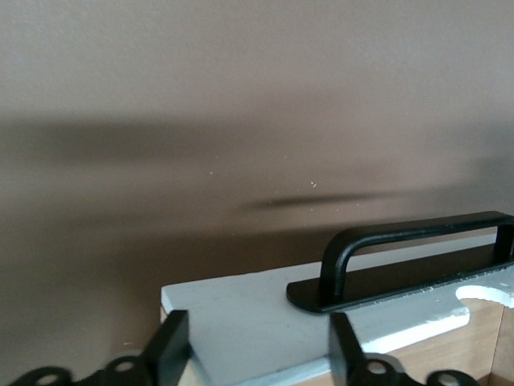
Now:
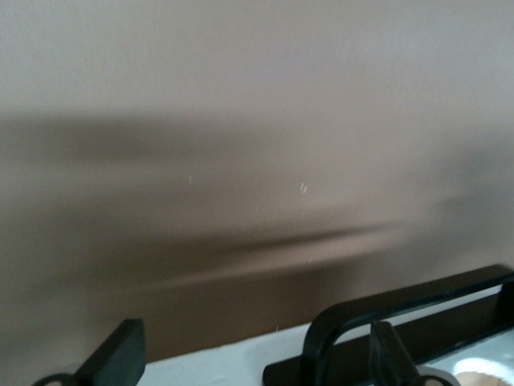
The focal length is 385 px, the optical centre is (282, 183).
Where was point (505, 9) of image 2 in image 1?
[502, 23]
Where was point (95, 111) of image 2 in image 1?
[130, 109]
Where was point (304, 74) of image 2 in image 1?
[317, 80]
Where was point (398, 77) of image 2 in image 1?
[403, 84]
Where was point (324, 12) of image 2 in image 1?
[336, 23]
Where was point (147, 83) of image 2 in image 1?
[177, 85]
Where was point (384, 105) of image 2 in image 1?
[388, 110]
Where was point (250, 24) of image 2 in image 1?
[270, 33]
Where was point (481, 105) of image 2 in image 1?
[479, 112]
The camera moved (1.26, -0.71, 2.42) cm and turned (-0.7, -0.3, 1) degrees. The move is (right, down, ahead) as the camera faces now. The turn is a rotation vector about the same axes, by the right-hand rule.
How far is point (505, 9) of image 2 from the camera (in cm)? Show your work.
Match in image 1: (502, 23)
Lens distortion: small
Corrected for the turn = (502, 23) rotated by (0.7, 0.3, -1) degrees = (503, 13)
Disparity in y = 13 − 9 = 4 px, too small to triangulate
Estimated depth ≈ 39.8 cm
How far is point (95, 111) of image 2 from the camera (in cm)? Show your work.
Match in image 1: (130, 109)
Lens distortion: small
Corrected for the turn = (130, 109) rotated by (0.7, 0.3, -1) degrees = (131, 107)
Disparity in x = 131 − 95 = 36 px
Pixels from centre = 131 − 282 = -151 px
Depth = (focal length × move right − pixels from centre × move ahead) / disparity = (385 × 1.26 − (-151) × 2.42) / 36 = (485.1 − (-365.42)) / 36 = 850.52 / 36 = 23.6 cm
